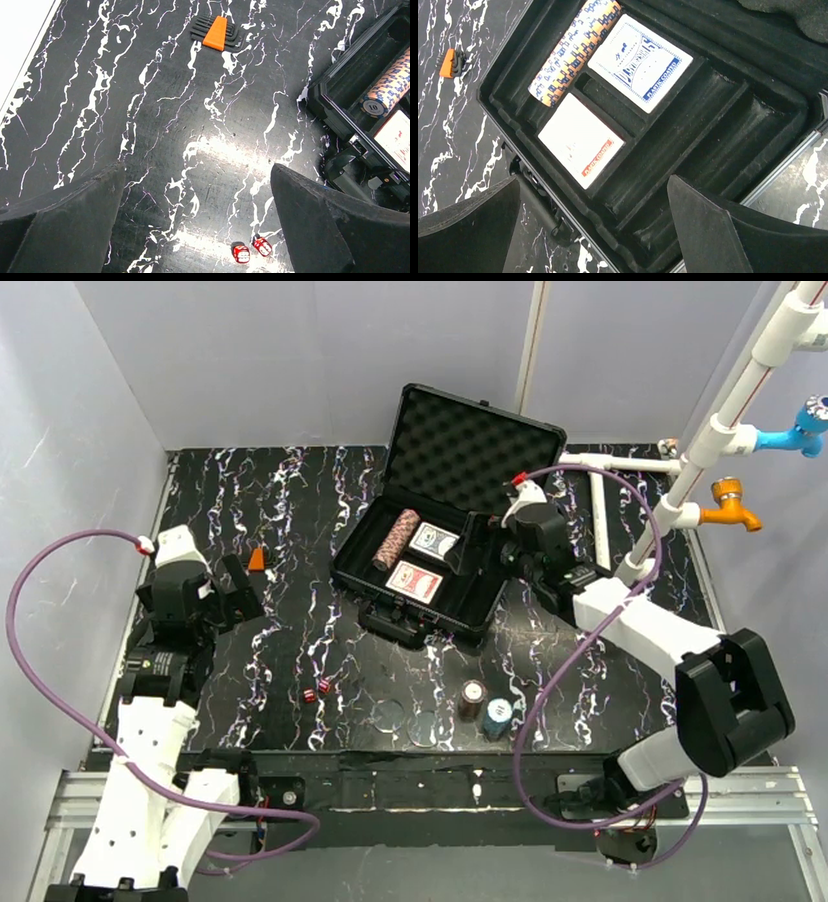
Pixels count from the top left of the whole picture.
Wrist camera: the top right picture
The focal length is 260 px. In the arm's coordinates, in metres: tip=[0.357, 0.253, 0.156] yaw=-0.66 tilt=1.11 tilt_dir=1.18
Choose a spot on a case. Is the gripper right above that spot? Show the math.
Case: at (703, 120)
Where the gripper would land: (652, 183)
Error right in the picture ≈ 0.050 m
Error up in the picture ≈ 0.058 m
Picture right, in the arm's axes = (cos(yaw), sin(yaw)) = (cos(-0.66), sin(-0.66)) = (0.790, -0.613)
Picture up, in the arm's axes = (-sin(yaw), cos(yaw)) = (0.613, 0.790)
Move = error right × picture right + error up × picture up = 0.050 × (0.790, -0.613) + 0.058 × (0.613, 0.790) = (0.075, 0.015) m
Goal = tip + move = (0.357, 0.253) + (0.075, 0.015) = (0.432, 0.268) m
Length of the move = √(0.075² + 0.015²) = 0.076 m
Lined up (within 0.02 m)? 0.076 ≥ 0.02, so no
